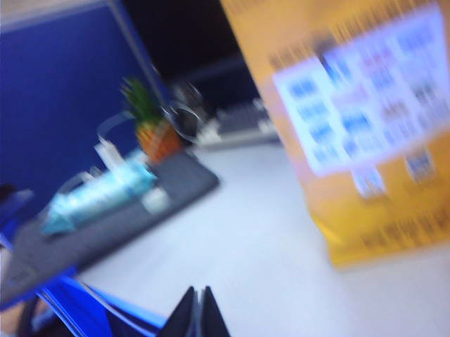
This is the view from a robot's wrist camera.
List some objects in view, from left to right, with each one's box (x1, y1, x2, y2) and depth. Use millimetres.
white cable: [37, 171, 94, 217], 846 mm
light blue tissue pack: [41, 161, 155, 234], 623 mm
white cable: [78, 280, 154, 337], 472 mm
white cable: [97, 111, 135, 141], 952 mm
pineapple: [121, 78, 181, 164], 812 mm
black monitor: [122, 0, 258, 108], 689 mm
white cable: [148, 119, 171, 160], 817 mm
white cable: [160, 103, 203, 145], 831 mm
keyboard: [198, 99, 278, 147], 746 mm
yellow package: [221, 0, 450, 265], 232 mm

